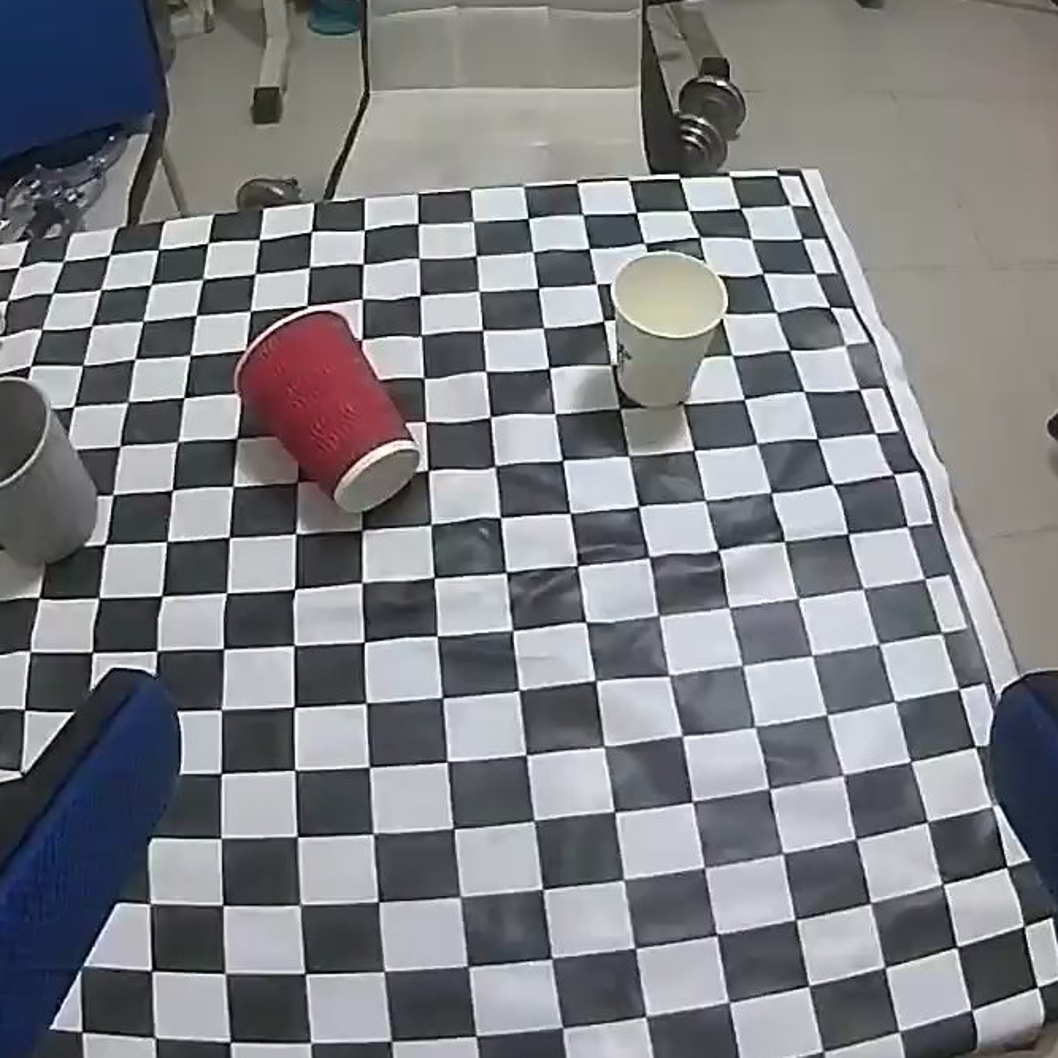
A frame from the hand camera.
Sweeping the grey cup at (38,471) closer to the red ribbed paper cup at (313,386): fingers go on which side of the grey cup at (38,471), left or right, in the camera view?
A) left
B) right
A) left

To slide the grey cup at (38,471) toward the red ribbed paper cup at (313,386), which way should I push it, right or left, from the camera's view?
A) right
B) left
A) right

